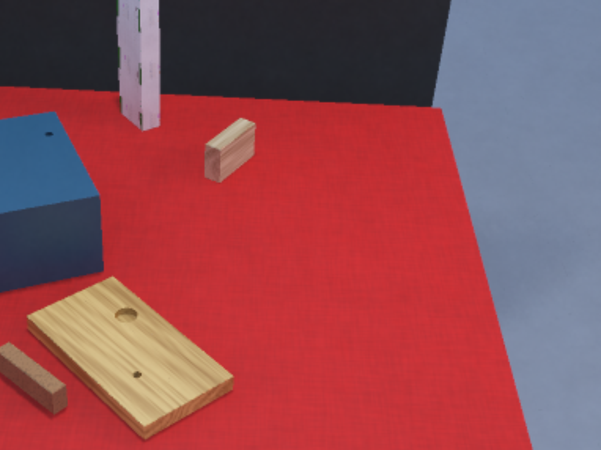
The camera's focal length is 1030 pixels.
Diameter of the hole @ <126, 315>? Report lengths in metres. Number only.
0.018

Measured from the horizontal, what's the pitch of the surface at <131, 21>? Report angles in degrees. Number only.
90

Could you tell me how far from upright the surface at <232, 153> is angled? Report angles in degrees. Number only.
1

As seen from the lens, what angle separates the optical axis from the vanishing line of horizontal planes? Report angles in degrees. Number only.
35

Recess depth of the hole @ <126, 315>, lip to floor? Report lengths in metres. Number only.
0.006

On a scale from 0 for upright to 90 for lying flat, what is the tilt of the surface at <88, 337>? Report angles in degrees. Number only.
90

